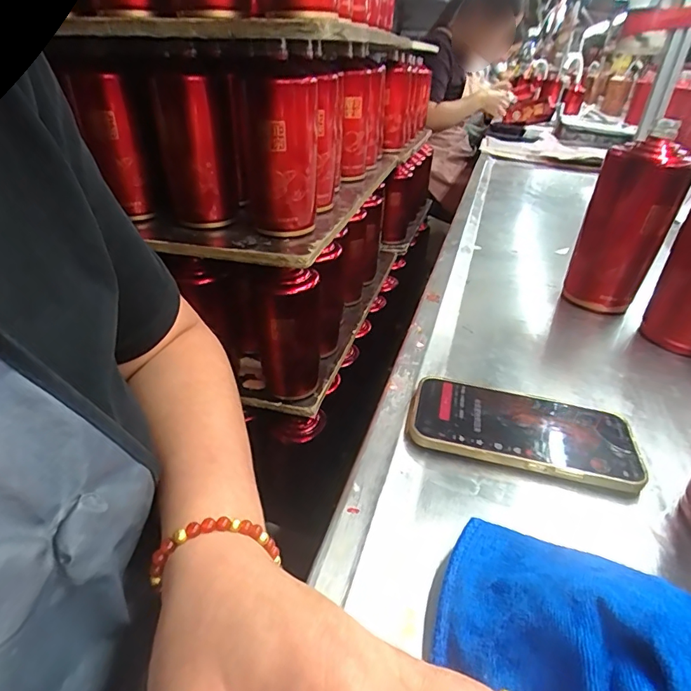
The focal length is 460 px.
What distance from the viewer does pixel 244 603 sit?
0.514 ft

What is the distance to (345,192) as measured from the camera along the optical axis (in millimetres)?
717

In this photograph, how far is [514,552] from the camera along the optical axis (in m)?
0.246

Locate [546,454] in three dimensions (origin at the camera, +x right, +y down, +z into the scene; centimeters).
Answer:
(13.7, 7.4, 31.6)

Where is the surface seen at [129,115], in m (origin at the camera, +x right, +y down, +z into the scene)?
(-0.238, -0.253, 0.510)

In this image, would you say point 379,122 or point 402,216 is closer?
point 379,122

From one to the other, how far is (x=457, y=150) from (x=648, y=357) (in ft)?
3.646

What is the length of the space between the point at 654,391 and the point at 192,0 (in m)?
0.539

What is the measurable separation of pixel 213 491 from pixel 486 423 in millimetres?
206

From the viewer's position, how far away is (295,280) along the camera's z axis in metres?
0.537

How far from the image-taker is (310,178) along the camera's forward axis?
500mm

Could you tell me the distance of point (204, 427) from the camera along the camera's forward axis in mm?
269

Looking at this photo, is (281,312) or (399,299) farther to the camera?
(399,299)

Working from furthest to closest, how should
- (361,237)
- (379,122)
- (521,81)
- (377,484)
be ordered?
(521,81) > (379,122) > (361,237) > (377,484)

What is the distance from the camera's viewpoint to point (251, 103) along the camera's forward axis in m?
0.459

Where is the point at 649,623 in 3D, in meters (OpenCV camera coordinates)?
(0.114, 0.104, 0.173)

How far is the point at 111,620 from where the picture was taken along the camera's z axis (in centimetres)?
18.3

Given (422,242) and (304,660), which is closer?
(304,660)

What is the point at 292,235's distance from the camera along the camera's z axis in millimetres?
538

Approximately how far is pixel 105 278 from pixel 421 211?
44.91 inches

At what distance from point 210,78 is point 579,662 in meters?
0.545

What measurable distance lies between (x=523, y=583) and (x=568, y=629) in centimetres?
3.2

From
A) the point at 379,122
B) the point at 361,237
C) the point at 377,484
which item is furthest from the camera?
the point at 379,122
